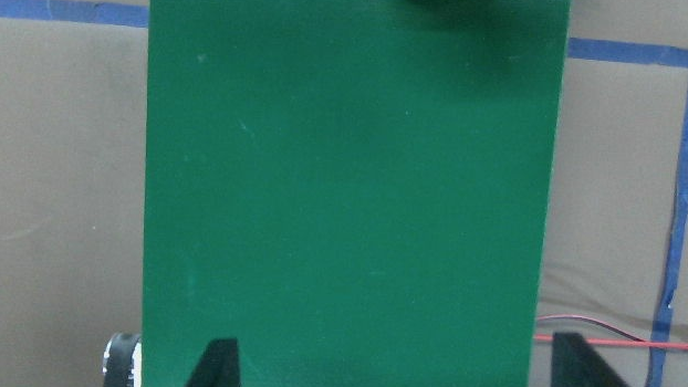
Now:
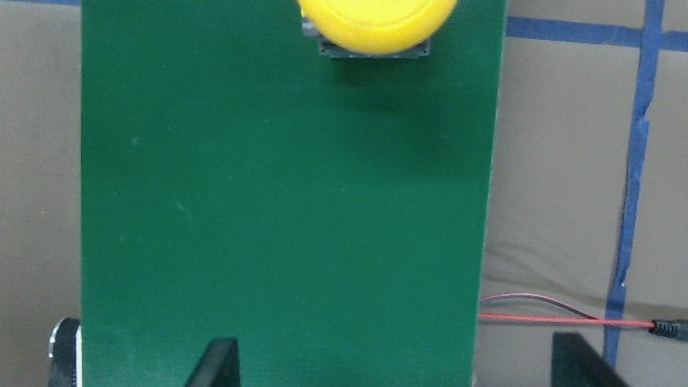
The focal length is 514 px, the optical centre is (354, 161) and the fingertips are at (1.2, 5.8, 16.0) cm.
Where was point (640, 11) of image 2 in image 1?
out of view
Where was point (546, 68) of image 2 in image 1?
[598, 88]
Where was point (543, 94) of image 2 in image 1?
[594, 114]
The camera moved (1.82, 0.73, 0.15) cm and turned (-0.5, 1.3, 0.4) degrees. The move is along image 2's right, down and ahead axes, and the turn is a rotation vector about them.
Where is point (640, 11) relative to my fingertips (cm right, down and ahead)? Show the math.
Match in image 1: out of view, so can't triangulate
Depth ≈ 25.9 cm
Right of the camera = (x - centre x) · depth / focal length = (640 - 354) · 25.9 / 514 = 14.4 cm
Down from the camera = (y - centre y) · depth / focal length = (11 - 161) · 25.9 / 514 = -7.6 cm
From the fingertips = (right, down, depth) - fingertips = (14.4, -7.6, 25.9) - (1.2, 5.8, 16.0) = (13.2, -13.4, 9.9) cm
Between the fingers? no
